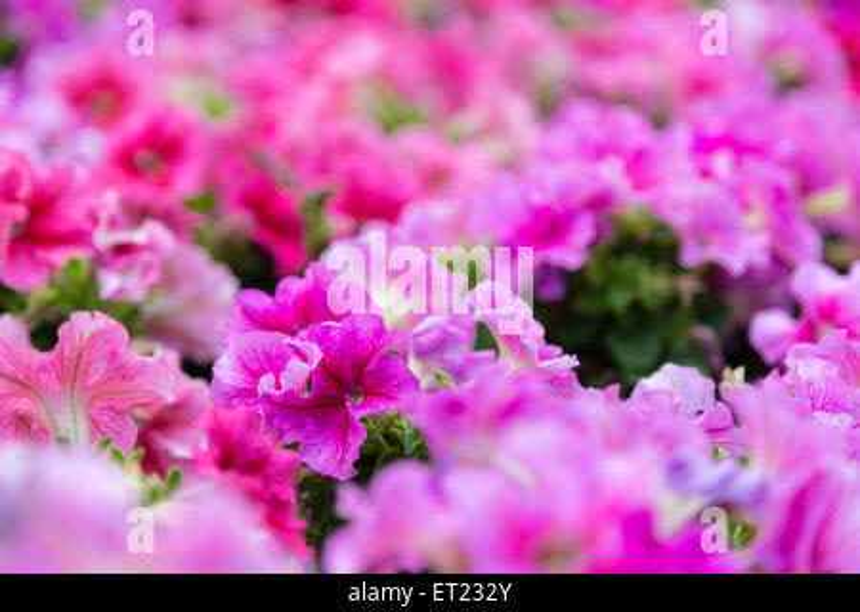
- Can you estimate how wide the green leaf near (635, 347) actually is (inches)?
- I'd put it at 1 inch.
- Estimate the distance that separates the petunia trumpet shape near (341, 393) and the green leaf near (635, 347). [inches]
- That's roughly 9 inches.
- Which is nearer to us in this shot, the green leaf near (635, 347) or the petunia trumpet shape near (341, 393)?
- That would be the petunia trumpet shape.
